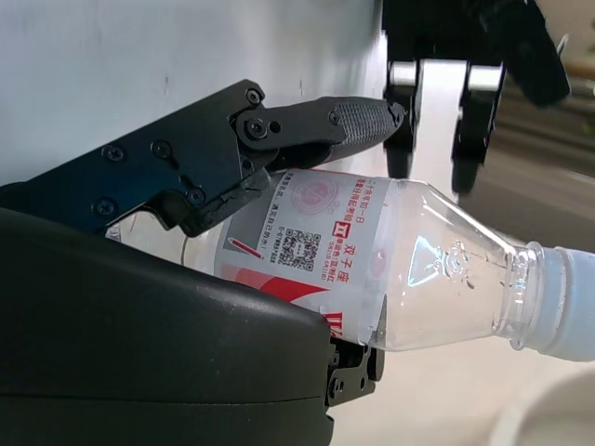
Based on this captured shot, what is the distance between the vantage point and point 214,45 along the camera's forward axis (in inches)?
6.11

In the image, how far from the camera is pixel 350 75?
0.231m

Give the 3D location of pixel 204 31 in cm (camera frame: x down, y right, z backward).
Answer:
(-8.0, -4.1, -15.0)

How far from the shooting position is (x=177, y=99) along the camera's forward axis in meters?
0.151

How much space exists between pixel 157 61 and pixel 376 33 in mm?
153

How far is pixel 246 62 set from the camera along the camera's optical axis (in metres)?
0.171

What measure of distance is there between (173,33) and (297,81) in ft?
0.247

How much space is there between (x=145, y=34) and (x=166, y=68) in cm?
1.4

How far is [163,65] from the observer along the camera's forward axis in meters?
0.142

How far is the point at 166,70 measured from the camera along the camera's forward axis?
0.144 m

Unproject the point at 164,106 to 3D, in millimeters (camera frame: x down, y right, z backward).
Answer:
(-48, -57, -147)

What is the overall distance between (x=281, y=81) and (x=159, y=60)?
2.67 inches

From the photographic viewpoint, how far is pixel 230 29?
158 millimetres

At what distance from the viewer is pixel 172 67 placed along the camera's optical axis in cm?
14.5

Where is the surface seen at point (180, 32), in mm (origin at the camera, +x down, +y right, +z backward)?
(-75, -49, -142)

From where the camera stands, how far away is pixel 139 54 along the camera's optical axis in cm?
13.4
